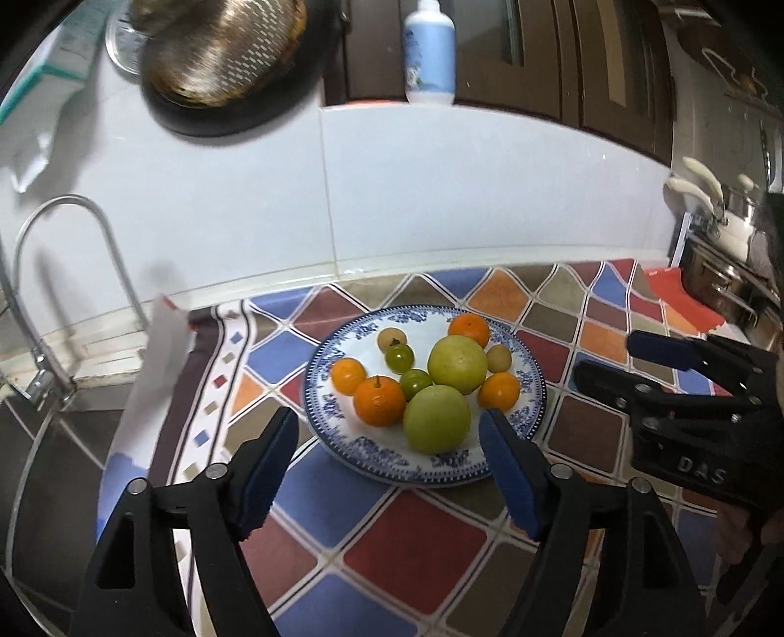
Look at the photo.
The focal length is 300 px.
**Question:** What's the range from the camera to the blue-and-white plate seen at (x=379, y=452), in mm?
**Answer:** 206

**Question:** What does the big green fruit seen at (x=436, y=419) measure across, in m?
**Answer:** 0.048

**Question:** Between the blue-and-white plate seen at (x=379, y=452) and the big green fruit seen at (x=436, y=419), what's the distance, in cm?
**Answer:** 5.0

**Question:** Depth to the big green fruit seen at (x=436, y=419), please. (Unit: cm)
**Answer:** 19.4

